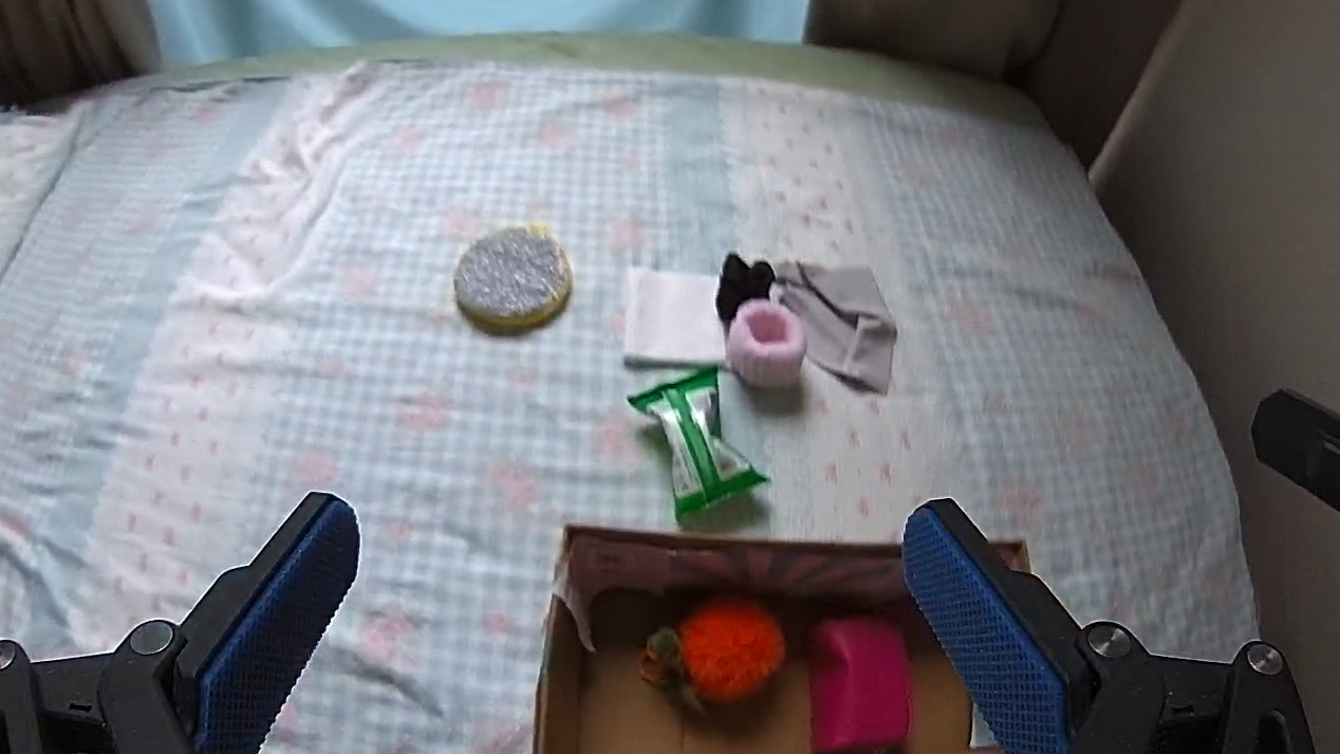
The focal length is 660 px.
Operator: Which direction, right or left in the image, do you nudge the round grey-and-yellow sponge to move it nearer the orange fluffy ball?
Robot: Right.
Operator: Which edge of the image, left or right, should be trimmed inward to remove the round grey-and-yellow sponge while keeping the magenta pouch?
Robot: Left.
